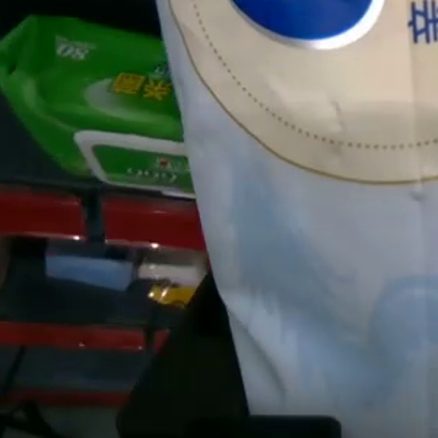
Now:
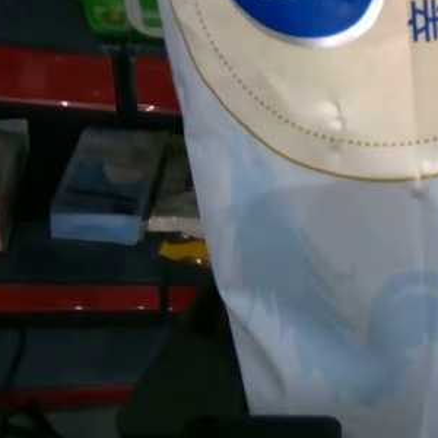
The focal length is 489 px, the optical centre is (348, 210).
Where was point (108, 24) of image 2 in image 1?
[77, 172]
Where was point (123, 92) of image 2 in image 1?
[91, 226]
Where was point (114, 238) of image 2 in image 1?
[106, 282]
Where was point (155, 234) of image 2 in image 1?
[144, 281]
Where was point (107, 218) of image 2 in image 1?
[99, 262]
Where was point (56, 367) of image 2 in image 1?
[55, 369]
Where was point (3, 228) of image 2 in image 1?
[0, 268]
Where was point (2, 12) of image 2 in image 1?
out of view
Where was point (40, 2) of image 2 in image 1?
[16, 131]
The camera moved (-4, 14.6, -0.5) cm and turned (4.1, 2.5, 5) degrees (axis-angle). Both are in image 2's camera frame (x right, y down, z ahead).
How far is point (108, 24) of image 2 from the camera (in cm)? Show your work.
Match in image 1: (77, 172)
Lens distortion: small
Corrected for the turn = (77, 172) rotated by (-4.1, -2.5, -5) degrees = (48, 232)
Disparity in y = 232 - 24 = 208 px
Pixels from centre = 232 - 210 = 22 px
Depth = (focal length × move down - pixels from centre × move ahead) / disparity = (489 × 14.6 - 22 × (-0.5)) / 208 = (7139.4 - (-11)) / 208 = 7150.4 / 208 = 34.4 cm
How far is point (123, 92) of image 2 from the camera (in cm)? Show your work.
Match in image 1: (91, 226)
Lens distortion: small
Corrected for the turn = (91, 226) rotated by (-4.1, -2.5, -5) degrees = (65, 286)
Disparity in y = 286 - 92 = 194 px
Pixels from centre = 286 - 210 = 76 px
Depth = (focal length × move down - pixels from centre × move ahead) / disparity = (489 × 14.6 - 76 × (-0.5)) / 194 = (7139.4 - (-38)) / 194 = 7177.4 / 194 = 37.0 cm
